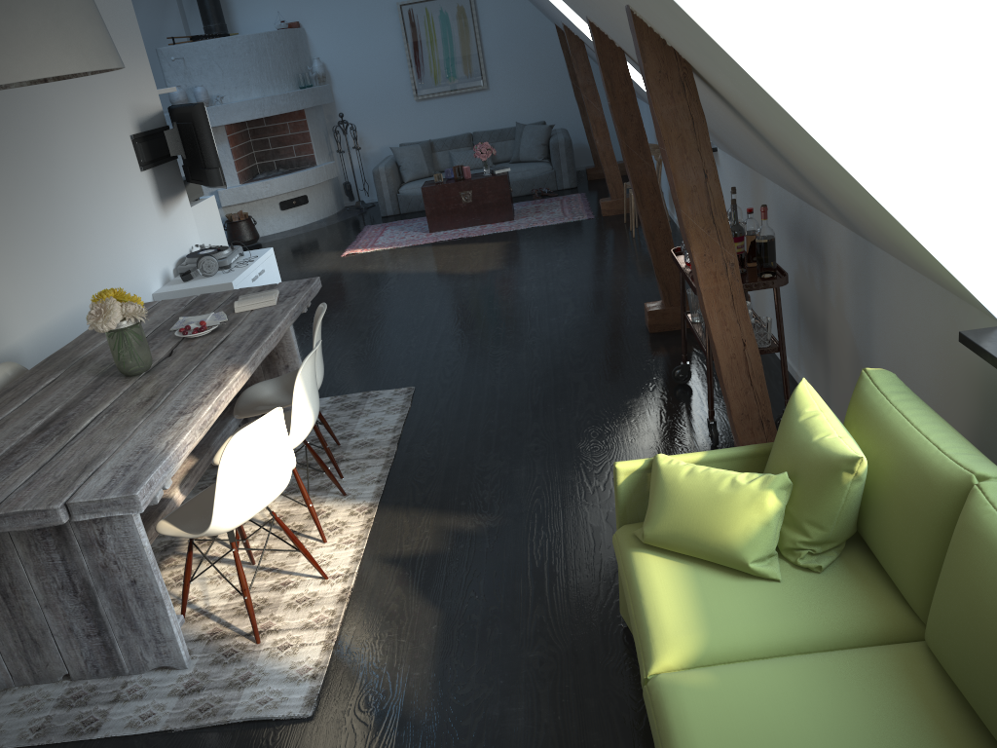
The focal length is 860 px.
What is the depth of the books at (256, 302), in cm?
437.9
